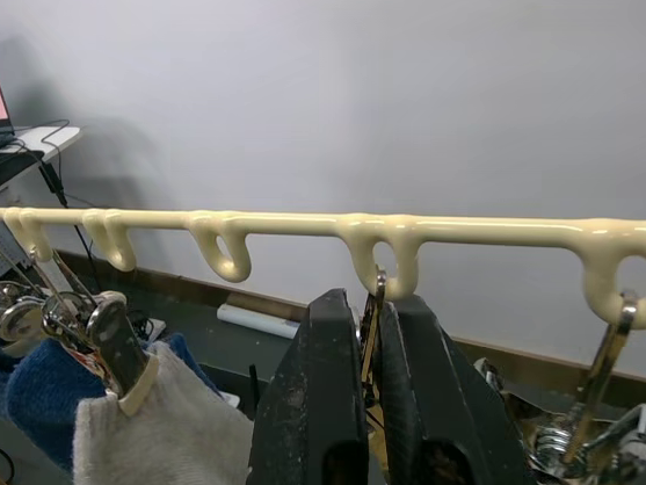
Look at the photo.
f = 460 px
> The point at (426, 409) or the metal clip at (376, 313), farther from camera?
the metal clip at (376, 313)
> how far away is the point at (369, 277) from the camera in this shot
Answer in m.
0.094 m
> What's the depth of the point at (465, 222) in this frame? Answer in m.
0.080 m
